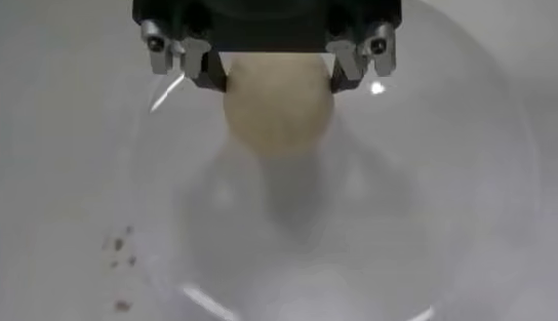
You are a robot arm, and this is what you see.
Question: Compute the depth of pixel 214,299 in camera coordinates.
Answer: 28.1 centimeters

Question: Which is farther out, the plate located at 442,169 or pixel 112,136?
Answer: pixel 112,136

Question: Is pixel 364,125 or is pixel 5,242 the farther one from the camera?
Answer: pixel 5,242

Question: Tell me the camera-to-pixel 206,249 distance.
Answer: 28.7 centimeters

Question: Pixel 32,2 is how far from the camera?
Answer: 33.4 centimeters

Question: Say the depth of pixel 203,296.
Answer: 28.2 centimeters

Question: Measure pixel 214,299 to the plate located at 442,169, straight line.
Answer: 21.4 centimeters

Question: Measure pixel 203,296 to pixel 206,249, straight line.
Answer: 3.9 centimeters

